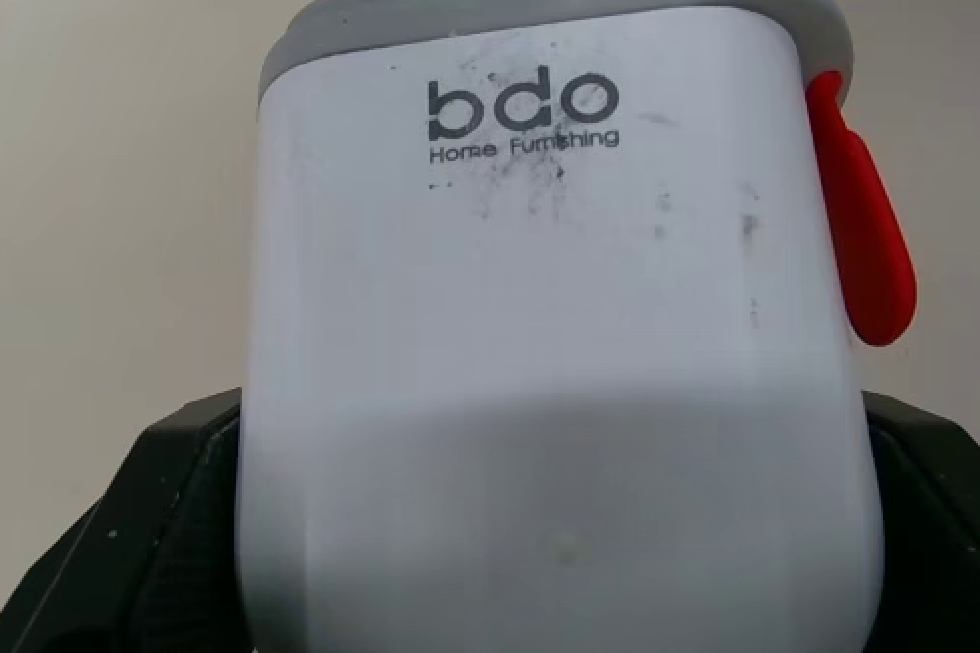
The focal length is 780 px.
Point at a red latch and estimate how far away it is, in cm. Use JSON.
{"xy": [875, 270], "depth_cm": 9.2}
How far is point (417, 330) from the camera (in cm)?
7.4
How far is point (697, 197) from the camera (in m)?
0.075
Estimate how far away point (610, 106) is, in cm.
7.9
